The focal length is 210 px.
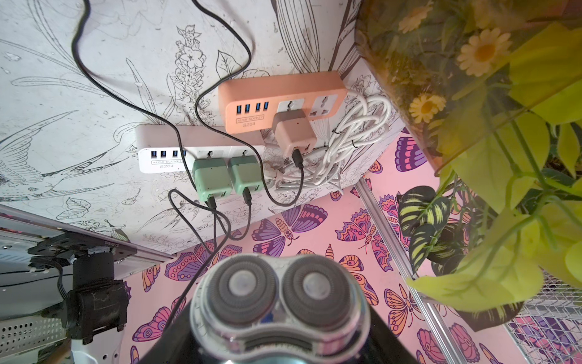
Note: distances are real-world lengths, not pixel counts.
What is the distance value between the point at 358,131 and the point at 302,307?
1.373 feet

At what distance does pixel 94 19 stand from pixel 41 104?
0.093m

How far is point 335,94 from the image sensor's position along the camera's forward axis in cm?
26.7

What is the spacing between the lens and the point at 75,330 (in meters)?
0.324

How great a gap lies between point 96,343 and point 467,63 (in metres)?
0.589

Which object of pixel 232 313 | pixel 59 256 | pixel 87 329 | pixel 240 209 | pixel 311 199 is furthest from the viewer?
pixel 311 199

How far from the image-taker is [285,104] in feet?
0.803

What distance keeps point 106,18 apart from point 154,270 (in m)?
0.745

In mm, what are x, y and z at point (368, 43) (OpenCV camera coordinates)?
(82, -138, 224)

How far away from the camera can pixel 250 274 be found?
0.223 feet

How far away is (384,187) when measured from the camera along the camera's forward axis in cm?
75.5

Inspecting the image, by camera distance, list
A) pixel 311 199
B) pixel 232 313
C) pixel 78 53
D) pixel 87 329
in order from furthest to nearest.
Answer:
pixel 311 199 > pixel 87 329 > pixel 78 53 > pixel 232 313

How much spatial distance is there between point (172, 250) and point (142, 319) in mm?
218

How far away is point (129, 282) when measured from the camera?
66.3cm

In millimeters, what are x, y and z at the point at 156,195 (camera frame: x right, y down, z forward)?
(-235, 22, 350)

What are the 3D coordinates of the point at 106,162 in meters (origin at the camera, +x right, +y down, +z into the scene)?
(-0.230, -0.023, 0.246)

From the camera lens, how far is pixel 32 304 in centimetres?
52.1

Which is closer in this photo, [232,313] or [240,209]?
[232,313]

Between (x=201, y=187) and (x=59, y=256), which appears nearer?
(x=201, y=187)

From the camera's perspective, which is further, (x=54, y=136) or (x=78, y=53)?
(x=54, y=136)

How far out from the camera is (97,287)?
371 millimetres

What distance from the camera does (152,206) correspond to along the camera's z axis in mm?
374

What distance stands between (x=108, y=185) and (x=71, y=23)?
210 millimetres
